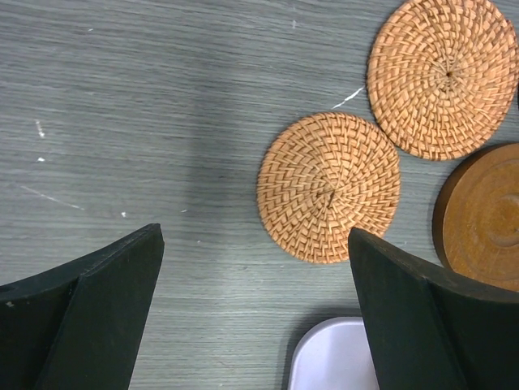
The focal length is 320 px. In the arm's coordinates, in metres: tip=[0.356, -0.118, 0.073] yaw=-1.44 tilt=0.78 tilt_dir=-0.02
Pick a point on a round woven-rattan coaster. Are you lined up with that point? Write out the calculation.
Round woven-rattan coaster: at (328, 180)
Spot straight below the gripper: (242, 212)
Offset right in the image: about 0.054 m
Offset up in the image: about 0.021 m
Image right, in the arm's axes = (cos(yaw), sin(yaw)) = (cos(-1.44), sin(-1.44)) = (0.130, -0.991)
Image up, in the arm's axes = (-sin(yaw), cos(yaw)) = (0.991, 0.130)
Move = offset right * image right + offset up * image up = 0.054 * (0.130, -0.991) + 0.021 * (0.991, 0.130) = (0.028, -0.051) m
Target = tip + move = (0.356, -0.118) + (0.028, -0.051) = (0.384, -0.169) m
Distance to move = sqrt(0.028^2 + (-0.051)^2) = 0.058 m
Lined up (within 0.02 m)? 0.058 >= 0.02, so no
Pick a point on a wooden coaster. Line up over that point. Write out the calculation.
Wooden coaster: at (476, 210)
Spot straight below the gripper: (242, 212)
Offset right in the image: about 0.162 m
Offset up in the image: about 0.001 m
Image right, in the arm's axes = (cos(yaw), sin(yaw)) = (cos(-1.44), sin(-1.44)) = (0.130, -0.991)
Image up, in the arm's axes = (-sin(yaw), cos(yaw)) = (0.991, 0.130)
Move = offset right * image right + offset up * image up = 0.162 * (0.130, -0.991) + 0.001 * (0.991, 0.130) = (0.022, -0.160) m
Target = tip + move = (0.356, -0.118) + (0.022, -0.160) = (0.378, -0.278) m
Distance to move = sqrt(0.022^2 + (-0.160)^2) = 0.162 m
Lined up before moving (within 0.02 m)? 0.162 >= 0.02, so no
